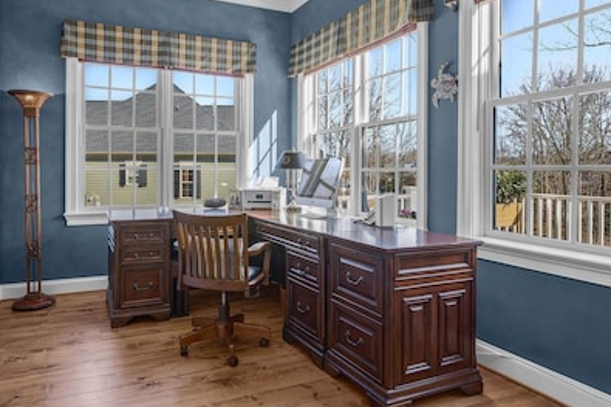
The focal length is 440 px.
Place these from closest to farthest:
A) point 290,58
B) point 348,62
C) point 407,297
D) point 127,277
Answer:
point 407,297 → point 127,277 → point 348,62 → point 290,58

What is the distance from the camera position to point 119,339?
291cm

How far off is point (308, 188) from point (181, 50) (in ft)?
6.54

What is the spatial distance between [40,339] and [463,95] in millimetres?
3161

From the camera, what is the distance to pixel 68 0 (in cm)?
368

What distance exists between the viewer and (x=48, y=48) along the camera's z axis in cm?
364

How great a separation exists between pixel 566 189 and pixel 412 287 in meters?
1.01

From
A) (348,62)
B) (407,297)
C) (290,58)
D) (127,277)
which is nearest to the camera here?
(407,297)

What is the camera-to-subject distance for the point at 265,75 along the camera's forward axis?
183 inches

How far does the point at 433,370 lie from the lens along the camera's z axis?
2.27 meters

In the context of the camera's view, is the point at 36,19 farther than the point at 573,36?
Yes

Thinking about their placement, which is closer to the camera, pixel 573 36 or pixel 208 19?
pixel 573 36

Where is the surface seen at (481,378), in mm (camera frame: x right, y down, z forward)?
(906, 909, 2494)

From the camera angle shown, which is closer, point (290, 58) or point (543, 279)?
point (543, 279)

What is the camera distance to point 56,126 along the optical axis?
3733mm

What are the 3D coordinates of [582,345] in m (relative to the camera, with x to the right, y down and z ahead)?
(1.28, 0.66, 2.27)

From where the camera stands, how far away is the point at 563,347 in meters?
2.35

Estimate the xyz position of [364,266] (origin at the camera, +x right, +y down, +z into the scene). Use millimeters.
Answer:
(279, 309, 2262)

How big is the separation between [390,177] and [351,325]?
1495mm

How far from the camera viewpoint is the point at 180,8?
13.6 ft

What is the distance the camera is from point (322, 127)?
4.45 meters

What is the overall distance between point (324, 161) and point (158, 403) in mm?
1965

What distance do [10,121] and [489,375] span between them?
405 cm
